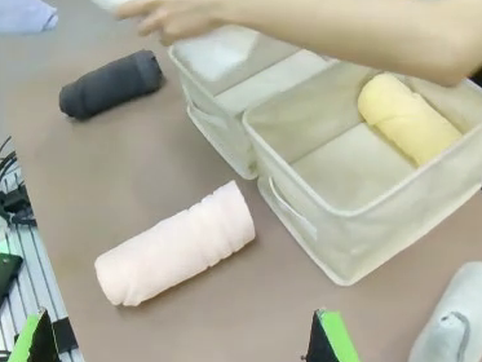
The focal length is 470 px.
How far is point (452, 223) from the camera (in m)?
0.558
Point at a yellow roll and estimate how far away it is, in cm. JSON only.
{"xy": [392, 107], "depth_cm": 61.8}
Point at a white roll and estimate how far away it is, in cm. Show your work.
Pixel: (190, 242)
Edge pixels: (103, 291), (247, 209)
Apparent size = √((247 − 103)² + (291 − 209)²) = 166 px
True size ≈ 21.0 cm
Depth = focal length × true size / apparent size = 470 × 21.0 / 166 = 59.5 cm
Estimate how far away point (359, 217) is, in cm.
45.9
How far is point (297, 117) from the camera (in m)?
0.635
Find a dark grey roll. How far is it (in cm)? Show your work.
Pixel: (129, 78)
Edge pixels: (59, 106), (159, 66)
Apparent size = √((159 − 59)² + (106 − 66)²) = 108 px
True size ≈ 20.8 cm
Depth = focal length × true size / apparent size = 470 × 20.8 / 108 = 90.5 cm
